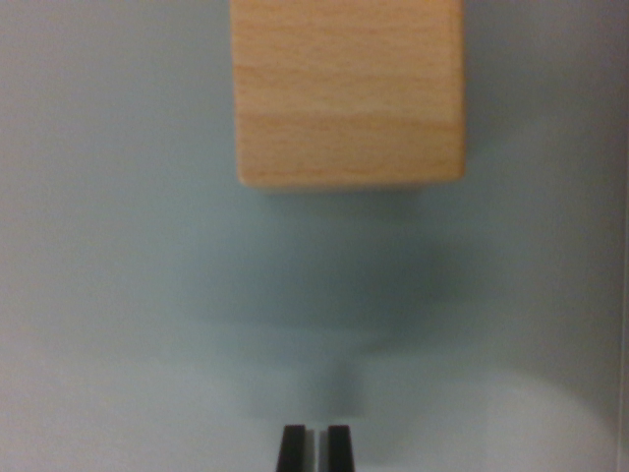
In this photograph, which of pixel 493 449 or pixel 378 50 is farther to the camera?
pixel 493 449

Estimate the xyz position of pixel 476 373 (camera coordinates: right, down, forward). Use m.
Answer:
(0.042, 0.035, 0.162)

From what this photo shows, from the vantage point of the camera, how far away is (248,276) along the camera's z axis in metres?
0.159

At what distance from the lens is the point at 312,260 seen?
0.520ft

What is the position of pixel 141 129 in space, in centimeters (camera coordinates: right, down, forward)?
(-4.6, -2.9, 15.5)

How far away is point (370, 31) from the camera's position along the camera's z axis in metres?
0.112

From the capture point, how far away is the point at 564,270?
16.0 centimetres

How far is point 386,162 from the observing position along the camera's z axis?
11.4 centimetres

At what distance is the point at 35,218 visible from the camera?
0.514ft

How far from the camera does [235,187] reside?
0.514 feet

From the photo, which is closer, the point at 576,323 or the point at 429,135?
the point at 429,135

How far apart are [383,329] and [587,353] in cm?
5.5

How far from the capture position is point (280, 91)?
0.371 feet

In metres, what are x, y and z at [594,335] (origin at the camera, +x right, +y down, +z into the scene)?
(0.073, 0.025, 0.161)

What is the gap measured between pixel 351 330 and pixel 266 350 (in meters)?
0.023

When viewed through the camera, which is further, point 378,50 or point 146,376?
point 146,376

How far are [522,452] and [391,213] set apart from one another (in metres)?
0.074

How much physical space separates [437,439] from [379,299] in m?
0.041

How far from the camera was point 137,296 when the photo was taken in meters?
0.159

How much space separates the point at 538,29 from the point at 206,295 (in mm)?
110

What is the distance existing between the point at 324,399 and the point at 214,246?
0.051 meters
